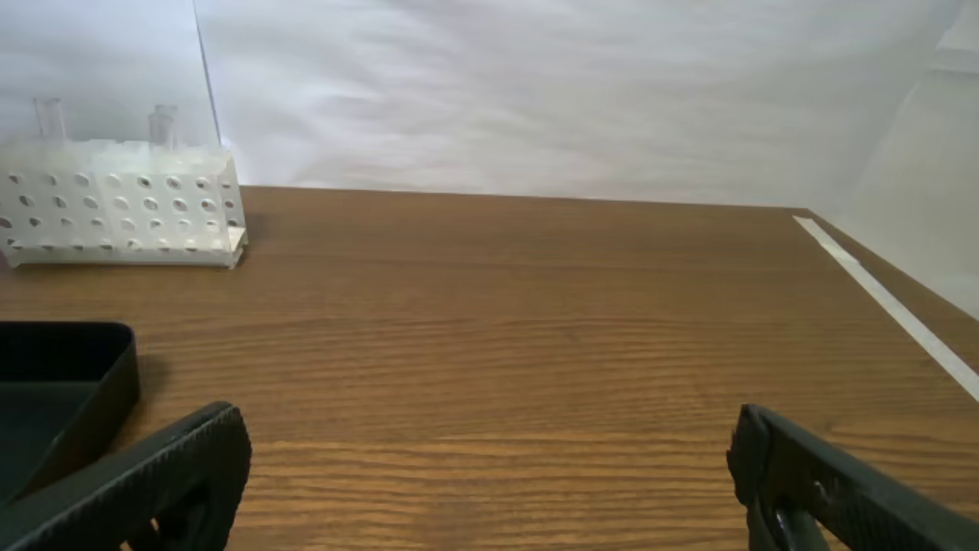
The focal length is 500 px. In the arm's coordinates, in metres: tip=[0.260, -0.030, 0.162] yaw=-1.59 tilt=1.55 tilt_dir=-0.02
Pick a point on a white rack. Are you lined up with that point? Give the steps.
White rack: at (124, 207)
Spot straight below the gripper: below the picture
Offset right in the picture ≈ -0.300 m
Offset up in the picture ≈ 0.312 m
Picture right, in the arm's axes = (cos(yaw), sin(yaw)) = (cos(-1.59), sin(-1.59)) = (-0.019, -1.000)
Picture up, in the arm's axes = (-sin(yaw), cos(yaw)) = (1.000, -0.019)
Move = offset right × picture right + offset up × picture up = -0.300 × (-0.019, -1.000) + 0.312 × (1.000, -0.019) = (0.318, 0.294) m
Target = tip + move = (0.260, -0.030) + (0.318, 0.294) = (0.578, 0.264) m
Length of the move = √(0.318² + 0.294²) = 0.433 m
Lined up (within 0.02 m)? 0.433 ≥ 0.02, so no
